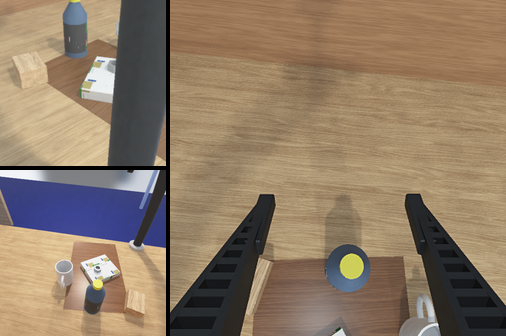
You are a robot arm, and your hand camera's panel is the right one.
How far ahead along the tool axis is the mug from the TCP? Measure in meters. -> approx. 0.153 m
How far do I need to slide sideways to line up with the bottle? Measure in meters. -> right by 0.011 m
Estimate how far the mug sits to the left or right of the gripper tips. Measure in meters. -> right by 0.113 m
